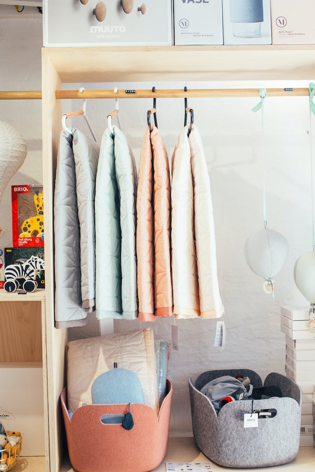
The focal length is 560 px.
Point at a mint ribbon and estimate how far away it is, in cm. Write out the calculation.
Pixel: (254, 110)
Edges: (263, 89), (264, 226)
Size in pixels = √((264 − 263)² + (226 − 89)²) = 137 px
Actual size ≈ 55.6 cm
Depth = focal length × actual size ÷ size in pixels = 560 × 55.6 ÷ 137 = 227.3 cm
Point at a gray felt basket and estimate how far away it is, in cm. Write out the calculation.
Pixel: (233, 431)
Edges: (192, 418), (299, 429)
Size in pixels = √((299 − 192)² + (429 − 418)²) = 108 px
Actual size ≈ 41.8 cm
Depth = focal length × actual size ÷ size in pixels = 560 × 41.8 ÷ 108 = 216.7 cm
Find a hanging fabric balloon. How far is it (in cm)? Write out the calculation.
Pixel: (266, 239)
Edges: (261, 89), (267, 292)
Size in pixels = √((267 − 261)² + (292 − 89)²) = 203 px
Actual size ≈ 84.6 cm
Depth = focal length × actual size ÷ size in pixels = 560 × 84.6 ÷ 203 = 233.4 cm
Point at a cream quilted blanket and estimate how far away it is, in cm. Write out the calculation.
Pixel: (192, 232)
Edges: (187, 127), (197, 316)
Size in pixels = √((197 − 187)² + (316 − 127)²) = 189 px
Actual size ≈ 71.8 cm
Depth = focal length × actual size ÷ size in pixels = 560 × 71.8 ÷ 189 = 212.7 cm
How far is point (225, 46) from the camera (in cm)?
221.8
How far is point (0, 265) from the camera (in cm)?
234.9
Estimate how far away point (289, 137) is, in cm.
278.5
